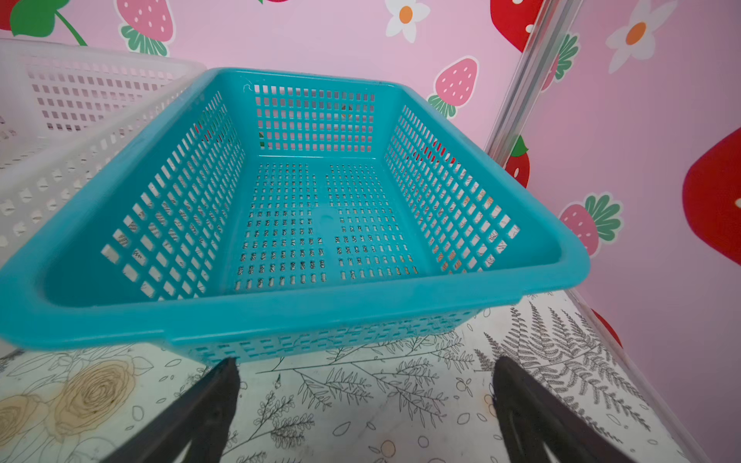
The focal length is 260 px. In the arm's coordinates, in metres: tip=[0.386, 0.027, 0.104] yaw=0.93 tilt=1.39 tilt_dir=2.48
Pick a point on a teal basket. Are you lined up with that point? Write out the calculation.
Teal basket: at (299, 217)
Spot straight below the gripper: (344, 453)
Gap right in the image: about -0.062 m
Gap up in the image: about 0.192 m
Image right, in the arm's axes = (cos(yaw), sin(yaw)) = (cos(0.93), sin(0.93)) = (0.598, 0.802)
Image up, in the arm's axes = (-sin(yaw), cos(yaw)) = (-0.802, 0.598)
Move = gap right * image right + gap up * image up = -0.062 * (0.598, 0.802) + 0.192 * (-0.802, 0.598) = (-0.191, 0.065) m
Target = tip + move = (0.386, 0.027) + (-0.191, 0.065) = (0.195, 0.092) m
Length of the move = sqrt((-0.191)^2 + 0.065^2) = 0.202 m
Lined up (within 0.02 m)? 0.202 >= 0.02, so no
